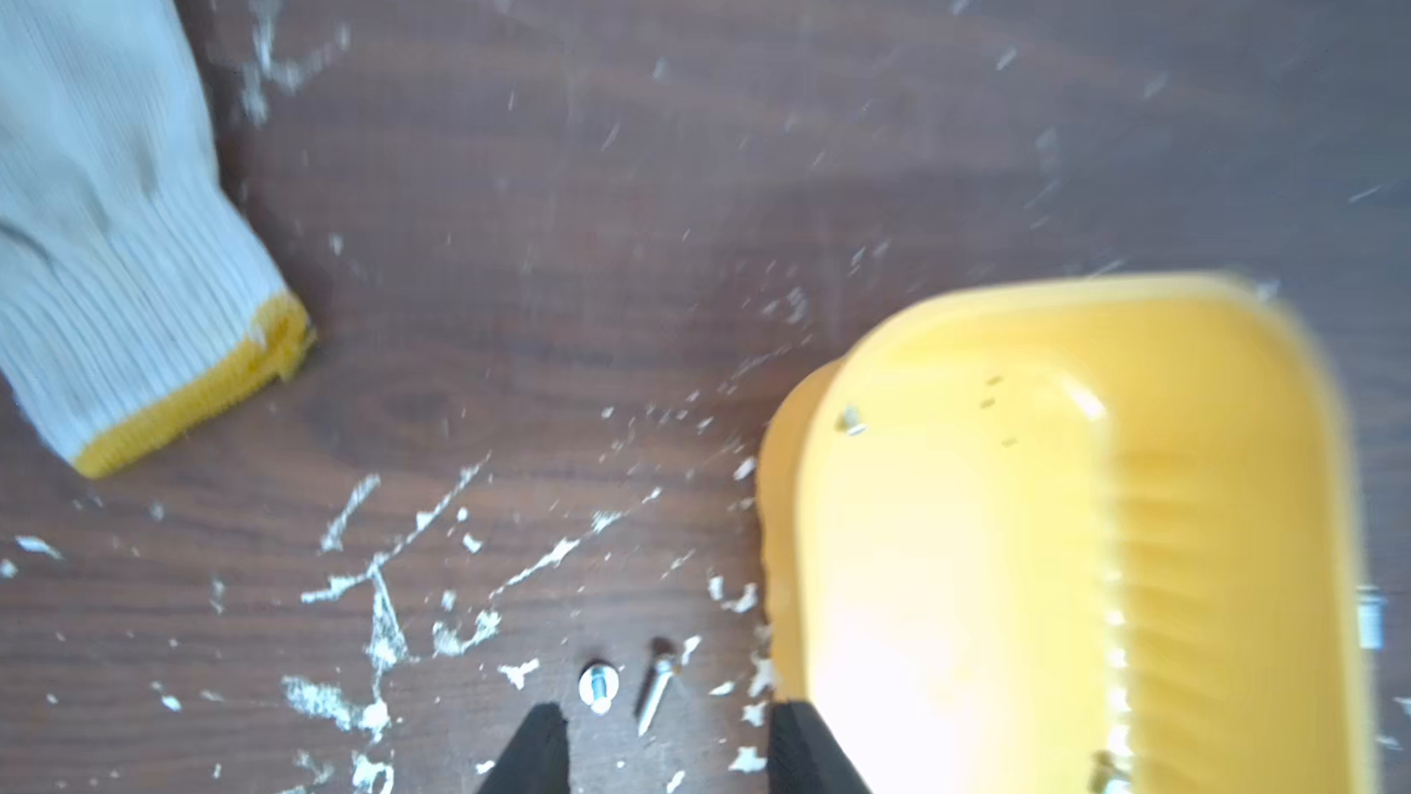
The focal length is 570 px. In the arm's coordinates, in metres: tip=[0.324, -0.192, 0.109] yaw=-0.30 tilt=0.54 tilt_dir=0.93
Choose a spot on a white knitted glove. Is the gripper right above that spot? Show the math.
White knitted glove: at (17, 171)
Going straight down, the gripper lands at: (605, 585)
Gap right in the image ~ -0.157 m
Gap up in the image ~ 0.113 m
Image right, in the arm's axes = (cos(yaw), sin(yaw)) = (cos(-0.30), sin(-0.30)) = (0.955, -0.296)
Image up, in the arm's axes = (-sin(yaw), cos(yaw)) = (0.296, 0.955)
Move = gap right * image right + gap up * image up = -0.157 * (0.955, -0.296) + 0.113 * (0.296, 0.955) = (-0.116, 0.154) m
Goal = tip + move = (0.324, -0.192) + (-0.116, 0.154) = (0.208, -0.038) m
Distance to move = sqrt((-0.116)**2 + 0.154**2) = 0.193 m
Lined up (within 0.02 m)? 0.193 >= 0.02, so no
